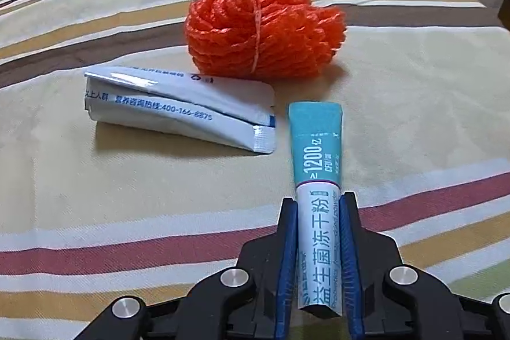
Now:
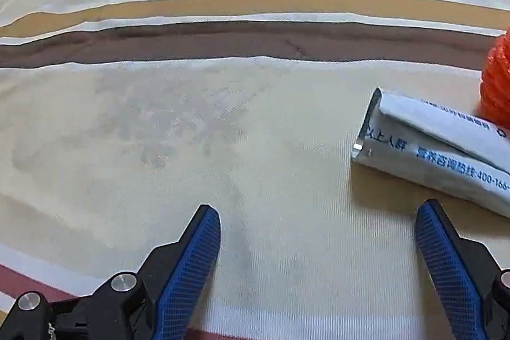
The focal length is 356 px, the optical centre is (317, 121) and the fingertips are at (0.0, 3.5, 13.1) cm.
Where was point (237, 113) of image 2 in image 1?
[38, 111]
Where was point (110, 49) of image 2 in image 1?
out of view
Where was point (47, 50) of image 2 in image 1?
out of view
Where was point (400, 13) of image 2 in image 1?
[160, 17]
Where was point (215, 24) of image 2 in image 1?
[33, 56]
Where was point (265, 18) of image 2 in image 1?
[65, 44]
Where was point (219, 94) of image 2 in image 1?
[29, 101]
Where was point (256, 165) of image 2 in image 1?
[45, 140]
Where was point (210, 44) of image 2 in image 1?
[28, 71]
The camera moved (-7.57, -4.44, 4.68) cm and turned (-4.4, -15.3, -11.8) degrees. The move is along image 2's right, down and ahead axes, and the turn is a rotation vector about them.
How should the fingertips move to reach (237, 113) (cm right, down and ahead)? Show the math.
Match in image 1: (38, 111)
Lens distortion: too large to triangulate
Estimated depth: about 14.7 cm
Right of the camera = (x - centre x) * depth / focal length = (237 - 317) * 14.7 / 356 = -3.3 cm
Down from the camera = (y - centre y) * depth / focal length = (113 - 121) * 14.7 / 356 = -0.3 cm
From the fingertips = (right, down, depth) - fingertips = (-3.3, -0.3, 14.7) - (0.0, 3.5, 13.1) = (-3.3, -3.8, 1.6) cm
Would closing now pinch that exact spot? no
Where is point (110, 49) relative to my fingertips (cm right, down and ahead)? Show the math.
Match in image 1: out of view, so can't triangulate
Estimated depth: about 17.5 cm
Right of the camera: about -11.8 cm
Down from the camera: about -4.1 cm
From the fingertips = (right, down, depth) - fingertips = (-11.8, -4.1, 17.5) - (0.0, 3.5, 13.1) = (-11.8, -7.6, 4.4) cm
Would closing now pinch that exact spot? no
